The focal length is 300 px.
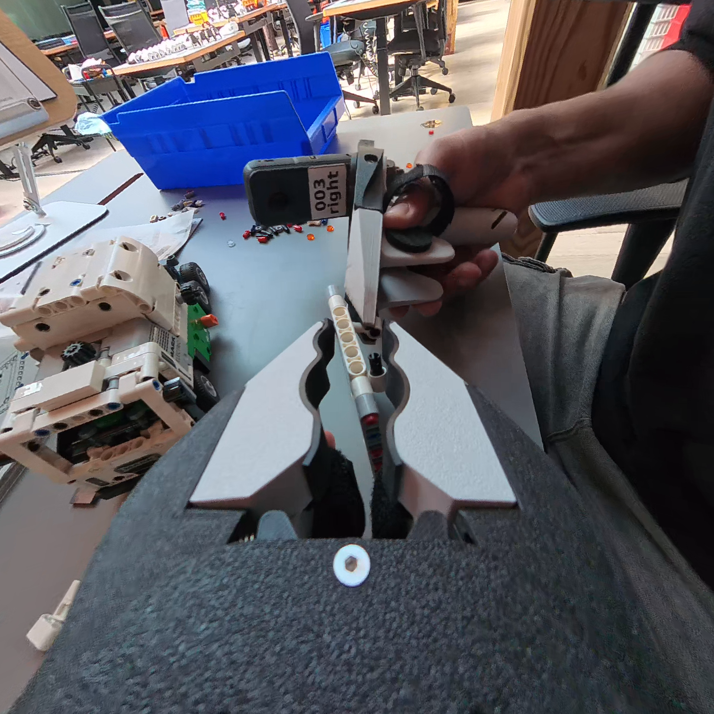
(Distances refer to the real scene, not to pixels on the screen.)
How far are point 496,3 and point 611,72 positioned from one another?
6607 mm

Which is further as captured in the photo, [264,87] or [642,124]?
[264,87]

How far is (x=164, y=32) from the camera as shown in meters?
4.105

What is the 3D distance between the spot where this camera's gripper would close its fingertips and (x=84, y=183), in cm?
73.3

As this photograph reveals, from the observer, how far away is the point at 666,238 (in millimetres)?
407

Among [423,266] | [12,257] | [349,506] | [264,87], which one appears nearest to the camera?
[349,506]

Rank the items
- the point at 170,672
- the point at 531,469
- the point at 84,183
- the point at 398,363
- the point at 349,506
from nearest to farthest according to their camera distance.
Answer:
the point at 170,672, the point at 531,469, the point at 398,363, the point at 349,506, the point at 84,183

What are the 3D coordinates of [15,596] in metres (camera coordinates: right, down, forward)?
(-0.185, 0.130, 0.162)

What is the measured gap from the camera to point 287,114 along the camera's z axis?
0.365 meters

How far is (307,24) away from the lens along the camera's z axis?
93.18 inches

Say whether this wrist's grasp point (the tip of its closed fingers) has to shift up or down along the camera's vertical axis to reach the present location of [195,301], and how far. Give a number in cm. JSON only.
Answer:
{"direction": "up", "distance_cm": 2.5}

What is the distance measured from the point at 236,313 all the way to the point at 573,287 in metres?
0.442

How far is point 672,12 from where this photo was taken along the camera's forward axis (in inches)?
76.87

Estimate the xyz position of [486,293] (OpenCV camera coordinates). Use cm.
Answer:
(10.8, -5.3, 24.9)

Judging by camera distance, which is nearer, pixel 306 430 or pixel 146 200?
pixel 306 430

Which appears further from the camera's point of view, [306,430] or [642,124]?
[642,124]

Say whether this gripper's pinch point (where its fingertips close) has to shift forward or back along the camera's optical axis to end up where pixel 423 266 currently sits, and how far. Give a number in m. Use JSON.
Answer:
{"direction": "forward", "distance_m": 0.050}

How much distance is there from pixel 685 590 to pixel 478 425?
316 millimetres

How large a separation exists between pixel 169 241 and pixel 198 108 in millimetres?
172

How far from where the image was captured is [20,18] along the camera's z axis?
13.420 ft

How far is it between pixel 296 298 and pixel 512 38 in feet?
2.519

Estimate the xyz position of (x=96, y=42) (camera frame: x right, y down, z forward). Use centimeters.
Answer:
(-288.6, -348.8, 332.3)

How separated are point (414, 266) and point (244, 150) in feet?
1.203

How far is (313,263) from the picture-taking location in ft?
1.014

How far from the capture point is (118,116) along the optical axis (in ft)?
1.314

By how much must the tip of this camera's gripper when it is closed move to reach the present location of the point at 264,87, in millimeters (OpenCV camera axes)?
(-158, -444, 357)

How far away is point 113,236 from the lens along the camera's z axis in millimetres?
408
